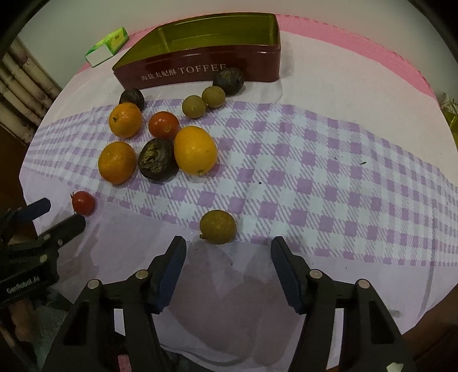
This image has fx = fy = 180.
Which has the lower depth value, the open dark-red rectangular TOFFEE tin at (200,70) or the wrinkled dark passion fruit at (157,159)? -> Looking at the open dark-red rectangular TOFFEE tin at (200,70) and the wrinkled dark passion fruit at (157,159), the camera sits closer to the wrinkled dark passion fruit.
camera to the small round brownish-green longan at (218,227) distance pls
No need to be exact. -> Along the camera's viewing axis, the small round brownish-green longan at (218,227) is 0.12 m out.
